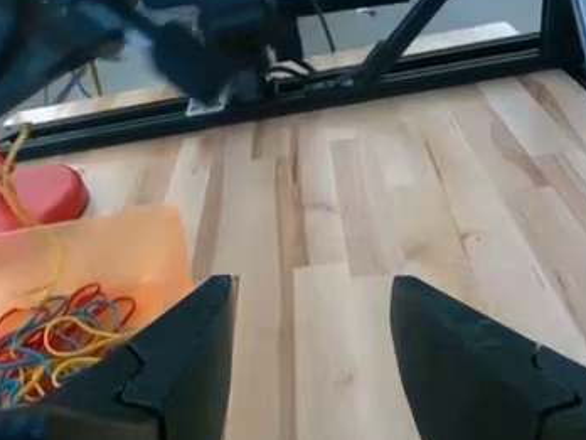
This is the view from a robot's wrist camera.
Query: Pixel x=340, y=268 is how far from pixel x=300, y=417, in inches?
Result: About 5in.
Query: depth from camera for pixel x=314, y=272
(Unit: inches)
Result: The depth is 17in.
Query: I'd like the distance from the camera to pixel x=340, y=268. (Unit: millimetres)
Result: I'd say 429mm.
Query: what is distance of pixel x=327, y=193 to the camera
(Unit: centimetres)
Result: The depth is 51cm.
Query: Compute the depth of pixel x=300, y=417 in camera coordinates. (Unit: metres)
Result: Maybe 0.33m.
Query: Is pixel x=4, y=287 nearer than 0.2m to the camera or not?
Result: nope
